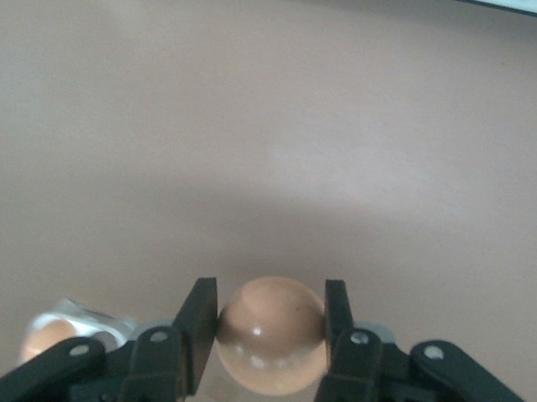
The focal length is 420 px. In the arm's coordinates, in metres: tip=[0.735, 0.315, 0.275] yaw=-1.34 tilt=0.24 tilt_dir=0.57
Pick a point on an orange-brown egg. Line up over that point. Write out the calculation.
Orange-brown egg: pixel (272, 336)
Going straight down, the gripper lands at: (272, 304)
Error right in the image ≈ 0.003 m
Error up in the image ≈ -0.007 m
Image right, in the arm's axes = (cos(yaw), sin(yaw)) = (cos(-1.34), sin(-1.34)) = (0.229, -0.973)
Image up, in the arm's axes = (-sin(yaw), cos(yaw)) = (0.973, 0.229)
Move = error right × image right + error up × image up = 0.003 × (0.229, -0.973) + (-0.007) × (0.973, 0.229) = (-0.006, -0.005) m
New position = tip + move = (0.735, 0.315) + (-0.006, -0.005) = (0.729, 0.310) m
Length of the move = √((-0.006)² + (-0.005)²) = 0.008 m
Lined up already (within 0.02 m)? 0.008 < 0.02, so yes
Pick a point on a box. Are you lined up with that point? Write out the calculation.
Box: pixel (58, 329)
Going straight down, the gripper lands at: (272, 304)
Error right in the image ≈ -0.244 m
Error up in the image ≈ -0.082 m
Image right, in the arm's axes = (cos(yaw), sin(yaw)) = (cos(-1.34), sin(-1.34)) = (0.229, -0.973)
Image up, in the arm's axes = (-sin(yaw), cos(yaw)) = (0.973, 0.229)
Move = error right × image right + error up × image up = -0.244 × (0.229, -0.973) + (-0.082) × (0.973, 0.229) = (-0.136, 0.219) m
New position = tip + move = (0.735, 0.315) + (-0.136, 0.219) = (0.599, 0.534) m
Length of the move = √((-0.136)² + 0.219²) = 0.258 m
Lined up (within 0.02 m)? 0.258 ≥ 0.02, so no
